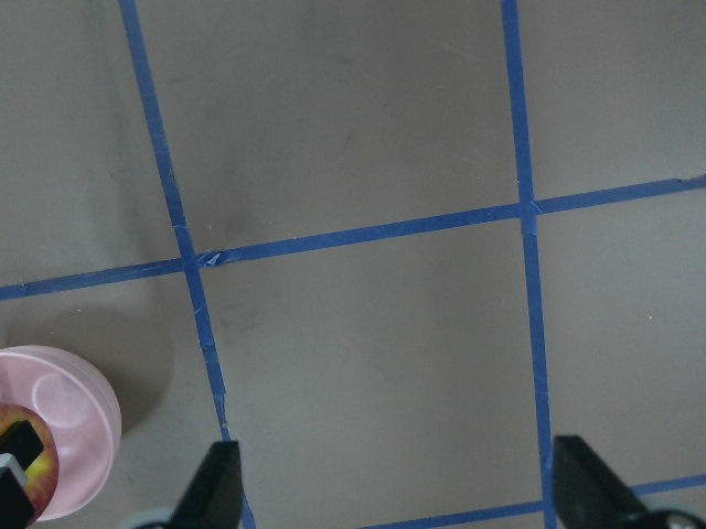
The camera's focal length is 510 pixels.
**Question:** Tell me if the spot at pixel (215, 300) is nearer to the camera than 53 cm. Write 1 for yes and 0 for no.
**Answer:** 1

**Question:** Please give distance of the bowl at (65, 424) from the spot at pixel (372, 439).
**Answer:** 22.7 cm

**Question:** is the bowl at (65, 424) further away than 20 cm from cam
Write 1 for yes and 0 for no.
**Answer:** 1

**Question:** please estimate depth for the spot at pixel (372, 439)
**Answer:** 38.1 cm

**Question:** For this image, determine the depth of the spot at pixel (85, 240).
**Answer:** 34.5 cm

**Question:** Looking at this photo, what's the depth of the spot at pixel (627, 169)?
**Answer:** 34.0 cm

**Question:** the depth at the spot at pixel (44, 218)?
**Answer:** 34.1 cm

